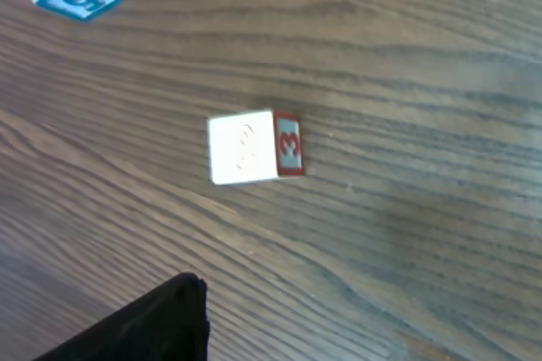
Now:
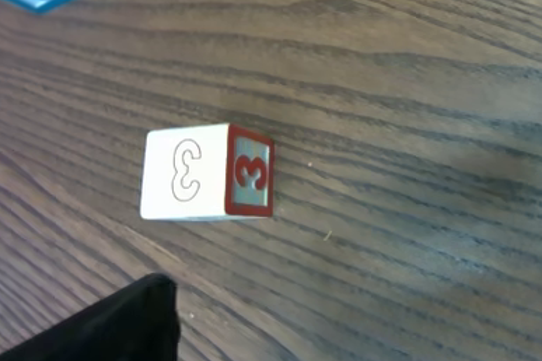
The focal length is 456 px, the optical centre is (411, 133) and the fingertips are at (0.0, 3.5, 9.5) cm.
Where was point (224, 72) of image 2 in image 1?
[253, 65]
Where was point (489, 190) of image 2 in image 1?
[466, 145]
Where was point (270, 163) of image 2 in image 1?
[300, 135]
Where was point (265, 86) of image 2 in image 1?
[288, 75]
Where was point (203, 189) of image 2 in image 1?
[259, 160]
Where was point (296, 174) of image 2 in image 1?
[321, 142]
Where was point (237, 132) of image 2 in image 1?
[278, 115]
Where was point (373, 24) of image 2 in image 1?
[370, 22]
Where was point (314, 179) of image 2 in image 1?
[335, 146]
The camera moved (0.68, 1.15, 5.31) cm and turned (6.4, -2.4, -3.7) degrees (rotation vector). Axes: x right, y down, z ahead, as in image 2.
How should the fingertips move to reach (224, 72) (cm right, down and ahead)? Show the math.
In image 1: (253, 65)
Lens distortion: small
Without the rotation = (253, 65) rotated by (-6.4, 2.4, 3.7) degrees = (279, 108)
Parallax in x = 279 − 224 = 55 px
Pixels from centre = 279 − 411 = -132 px
Depth = (focal length × move right − pixels from centre × move ahead) / parallax = (456 × 0.68 − (-132) × 5.31) / 55 = (310.08 − (-700.92)) / 55 = 1011 / 55 = 18.4 cm
Right of the camera = (x − centre x) × depth / focal length = (224 − 411) × 18.4 / 456 = -7.5 cm
Down from the camera = (y − centre y) × depth / focal length = (72 − 133) × 18.4 / 456 = -2.5 cm
From the fingertips = (right, down, depth) − fingertips = (-7.5, -2.5, 18.4) − (0.0, 3.5, 9.5) = (-7.5, -6.0, 8.9) cm
Between the fingers? no
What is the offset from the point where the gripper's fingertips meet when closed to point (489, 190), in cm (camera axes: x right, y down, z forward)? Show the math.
In image 1: (466, 145)
Lens distortion: small, but the point shifts too little to triangulate reliably
Estimated depth ≈ 15.2 cm
Right of the camera = (x − centre x) × depth / focal length = (489 − 411) × 15.2 / 456 = 2.6 cm
Down from the camera = (y − centre y) × depth / focal length = (190 − 133) × 15.2 / 456 = 1.9 cm
From the fingertips = (right, down, depth) − fingertips = (2.6, 1.9, 15.2) − (0.0, 3.5, 9.5) = (2.6, -1.6, 5.7) cm
Between the fingers? no
